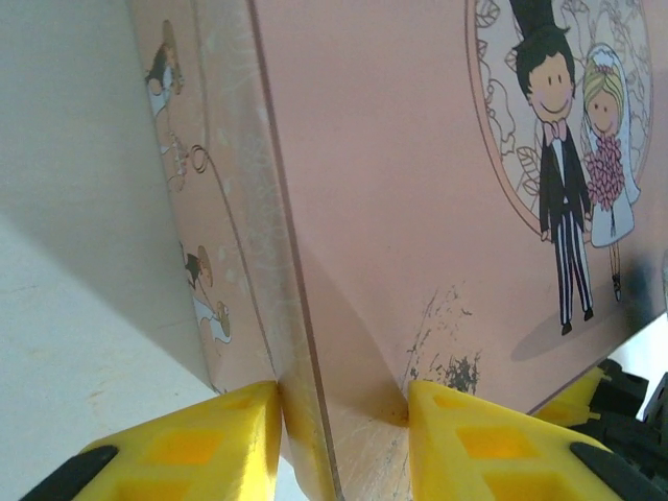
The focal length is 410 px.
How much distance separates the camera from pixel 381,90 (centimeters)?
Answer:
8.6 cm.
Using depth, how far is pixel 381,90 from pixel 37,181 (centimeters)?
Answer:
10.6 cm.
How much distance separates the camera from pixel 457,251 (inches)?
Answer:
4.0 in.
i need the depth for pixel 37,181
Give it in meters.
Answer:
0.121 m.
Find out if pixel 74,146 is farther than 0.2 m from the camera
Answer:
No.
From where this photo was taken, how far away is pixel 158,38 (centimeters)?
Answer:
11.2 cm.
